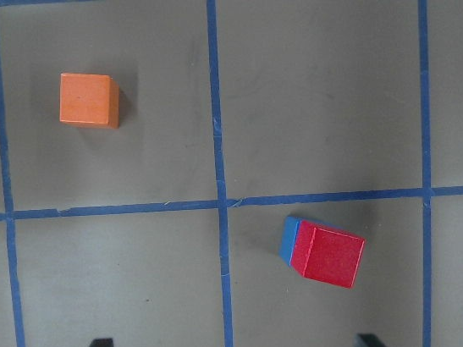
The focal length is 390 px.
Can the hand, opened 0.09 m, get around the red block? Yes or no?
yes
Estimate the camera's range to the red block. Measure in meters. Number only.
0.361
